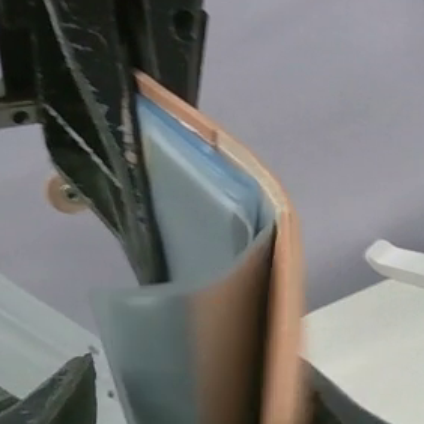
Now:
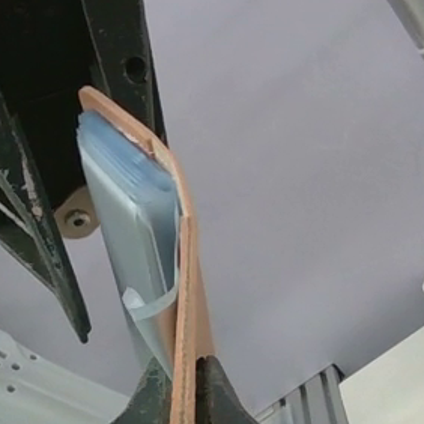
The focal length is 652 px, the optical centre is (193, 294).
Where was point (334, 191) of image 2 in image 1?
[305, 144]
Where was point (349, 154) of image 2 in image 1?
[328, 109]
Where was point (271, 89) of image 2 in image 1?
[267, 25]
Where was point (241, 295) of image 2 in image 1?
hidden
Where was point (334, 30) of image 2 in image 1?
out of view
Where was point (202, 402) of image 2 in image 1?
on the gripper
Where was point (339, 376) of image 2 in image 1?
hidden
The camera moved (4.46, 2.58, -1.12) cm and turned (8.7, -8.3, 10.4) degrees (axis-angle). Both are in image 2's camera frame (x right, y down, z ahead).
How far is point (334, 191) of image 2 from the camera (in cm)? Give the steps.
Same point in image 1: (305, 144)
Lens distortion: small
Without the rotation = (305, 144) rotated by (-8.7, 8.3, -10.4) degrees = (380, 216)
Parallax in x = 380 − 334 = 46 px
Pixels from centre = 380 − 193 = 187 px
Depth = (focal length × move right − pixels from centre × move ahead) ÷ parallax = (652 × 4.46 − 187 × (-1.12)) ÷ 46 = (2907.92 − (-209.44)) ÷ 46 = 3117.36 ÷ 46 = 67.8 cm
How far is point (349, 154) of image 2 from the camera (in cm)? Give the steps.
Same point in image 1: (328, 109)
Lens distortion: small
Without the rotation = (328, 109) rotated by (-8.7, 8.3, -10.4) degrees = (396, 177)
Parallax in x = 396 − 349 = 47 px
Pixels from centre = 396 − 193 = 203 px
Depth = (focal length × move right − pixels from centre × move ahead) ÷ parallax = (652 × 4.46 − 203 × (-1.12)) ÷ 47 = (2907.92 − (-227.36)) ÷ 47 = 3135.28 ÷ 47 = 66.7 cm
